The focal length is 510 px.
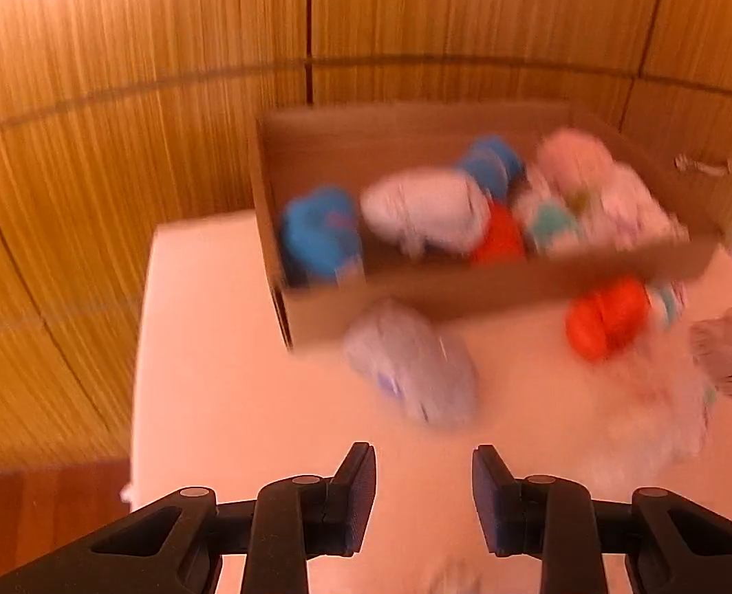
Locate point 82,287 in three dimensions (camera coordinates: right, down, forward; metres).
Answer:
(-0.290, -0.016, 0.477)

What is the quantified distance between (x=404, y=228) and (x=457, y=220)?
0.115 feet

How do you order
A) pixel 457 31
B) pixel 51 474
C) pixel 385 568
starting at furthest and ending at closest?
1. pixel 51 474
2. pixel 457 31
3. pixel 385 568

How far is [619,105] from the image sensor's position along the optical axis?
485 millimetres

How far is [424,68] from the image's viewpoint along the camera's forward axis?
0.427 m

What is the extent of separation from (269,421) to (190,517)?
166 millimetres

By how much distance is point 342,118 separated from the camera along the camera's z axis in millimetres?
431

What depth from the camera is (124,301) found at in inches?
19.88

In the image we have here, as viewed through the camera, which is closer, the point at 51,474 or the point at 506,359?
the point at 506,359

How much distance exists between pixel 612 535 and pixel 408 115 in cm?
41.7

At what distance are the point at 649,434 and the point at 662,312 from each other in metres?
0.095

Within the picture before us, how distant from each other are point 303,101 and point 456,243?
0.690 feet

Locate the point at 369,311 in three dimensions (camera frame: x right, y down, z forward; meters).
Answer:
(0.002, 0.007, 0.272)

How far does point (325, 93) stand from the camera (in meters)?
0.422

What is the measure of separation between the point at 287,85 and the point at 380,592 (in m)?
0.376

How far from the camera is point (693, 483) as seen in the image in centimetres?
22.2

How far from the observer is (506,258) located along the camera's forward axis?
275 millimetres

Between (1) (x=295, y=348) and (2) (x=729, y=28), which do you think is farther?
(2) (x=729, y=28)

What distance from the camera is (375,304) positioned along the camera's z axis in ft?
0.889

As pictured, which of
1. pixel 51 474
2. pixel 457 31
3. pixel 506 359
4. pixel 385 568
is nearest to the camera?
pixel 385 568

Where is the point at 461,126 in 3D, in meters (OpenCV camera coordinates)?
(0.086, -0.161, 0.465)

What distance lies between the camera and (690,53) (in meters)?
0.449

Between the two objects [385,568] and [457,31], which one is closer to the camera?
[385,568]
